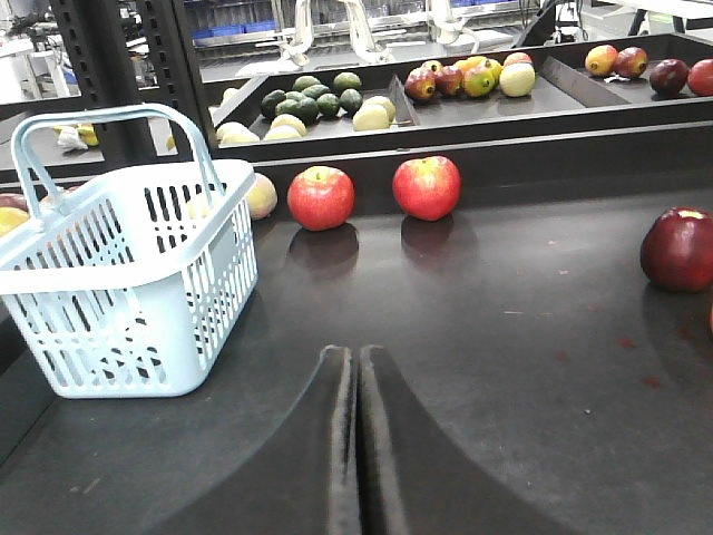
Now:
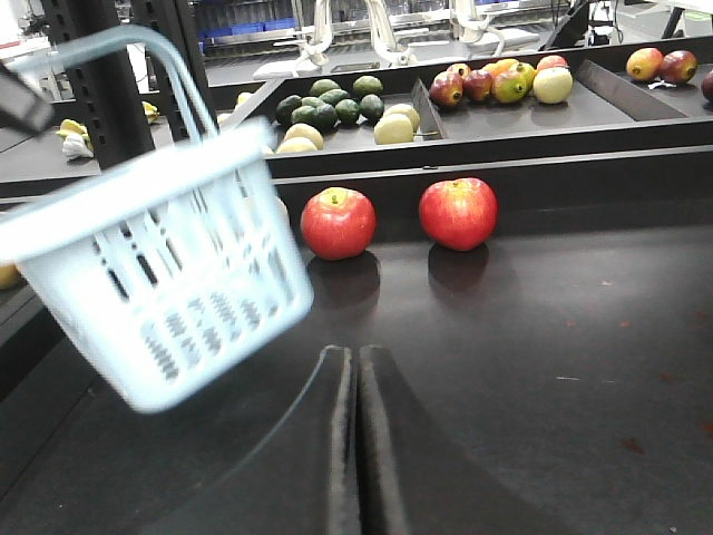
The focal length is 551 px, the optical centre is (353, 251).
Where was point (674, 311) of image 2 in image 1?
[606, 261]
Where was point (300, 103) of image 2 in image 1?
[284, 97]
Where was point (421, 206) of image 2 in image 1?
[394, 181]
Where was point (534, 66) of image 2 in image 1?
[500, 62]
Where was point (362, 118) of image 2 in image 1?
[342, 111]
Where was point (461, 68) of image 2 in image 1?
[434, 65]
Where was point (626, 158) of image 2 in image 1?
[573, 139]
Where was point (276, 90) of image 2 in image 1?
[261, 86]
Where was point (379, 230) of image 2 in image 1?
[357, 203]
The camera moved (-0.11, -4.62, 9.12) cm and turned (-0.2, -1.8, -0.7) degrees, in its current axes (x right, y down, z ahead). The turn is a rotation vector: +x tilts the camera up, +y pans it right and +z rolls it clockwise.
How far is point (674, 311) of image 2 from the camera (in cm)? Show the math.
Match in image 1: (606, 261)
Lens distortion: small
With the camera's turn undone = (606, 261) rotated by (0.2, 1.8, 0.7) degrees = (627, 262)
Shift in y = 262 − 311 = -49 px
Pixels from centre = 262 − 251 = 11 px
Depth = (focal length × move down − pixels from centre × move ahead) ÷ shift = (551 × (-4.62) − 11 × 9.12) ÷ (-49) = (-2545.62 − 100.32) ÷ (-49) = -2645.94 ÷ (-49) = 54.0 cm
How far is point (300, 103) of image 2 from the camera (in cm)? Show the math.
Match in image 1: (284, 97)
Lens distortion: small
With the camera's turn undone = (284, 97) rotated by (0.2, 1.8, 0.7) degrees = (303, 95)
Shift in y = 95 − 103 = -8 px, too small to triangulate
Depth by eye ≈ 133.2 cm
